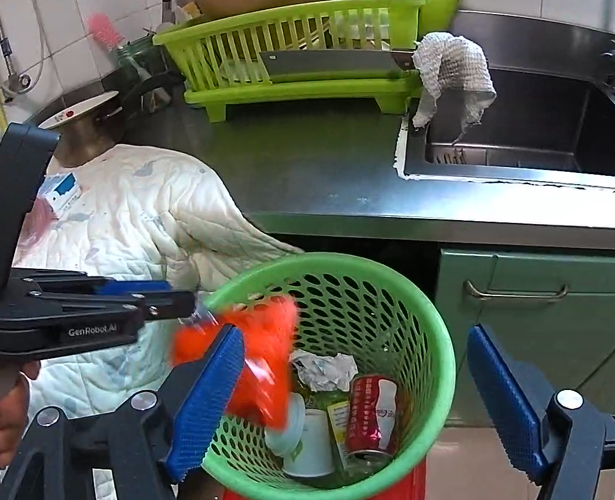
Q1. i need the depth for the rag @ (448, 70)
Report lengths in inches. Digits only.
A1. 14.3

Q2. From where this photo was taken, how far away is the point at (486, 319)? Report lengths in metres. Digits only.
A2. 0.420

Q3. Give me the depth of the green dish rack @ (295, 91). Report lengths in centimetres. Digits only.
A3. 48.8

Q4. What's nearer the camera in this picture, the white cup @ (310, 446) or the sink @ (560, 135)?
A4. white cup

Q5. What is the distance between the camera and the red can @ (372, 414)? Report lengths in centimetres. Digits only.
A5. 39.9

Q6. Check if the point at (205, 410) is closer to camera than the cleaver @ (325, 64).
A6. yes

